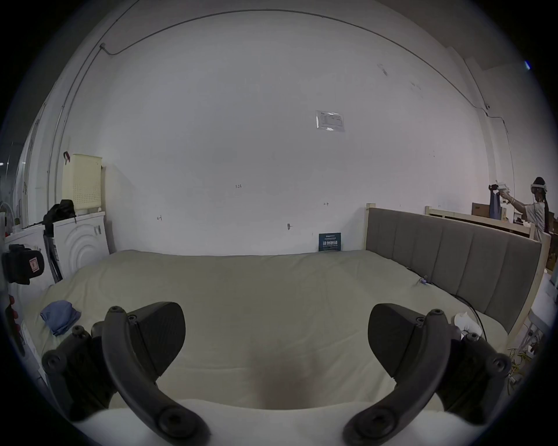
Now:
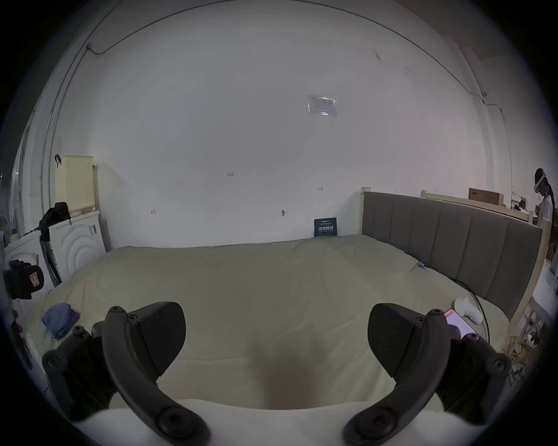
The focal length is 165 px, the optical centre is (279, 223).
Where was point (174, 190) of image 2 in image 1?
[182, 197]
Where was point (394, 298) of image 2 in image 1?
hidden
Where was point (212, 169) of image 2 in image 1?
[220, 179]
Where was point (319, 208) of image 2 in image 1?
[324, 223]
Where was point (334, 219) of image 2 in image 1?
[338, 234]
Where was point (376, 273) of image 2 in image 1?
[379, 288]
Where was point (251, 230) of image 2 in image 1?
[255, 241]
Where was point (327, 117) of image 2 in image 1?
[334, 133]
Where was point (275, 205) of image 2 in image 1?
[281, 218]
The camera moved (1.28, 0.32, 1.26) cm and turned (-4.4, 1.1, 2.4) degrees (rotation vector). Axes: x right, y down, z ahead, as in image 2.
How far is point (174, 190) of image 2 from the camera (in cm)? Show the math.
Same point in image 1: (182, 197)
Lens distortion: too large to triangulate
Depth by eye ≈ 98.9 cm
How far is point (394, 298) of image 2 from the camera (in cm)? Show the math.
Same point in image 1: hidden, so can't triangulate
Depth by eye ≈ 41.1 cm
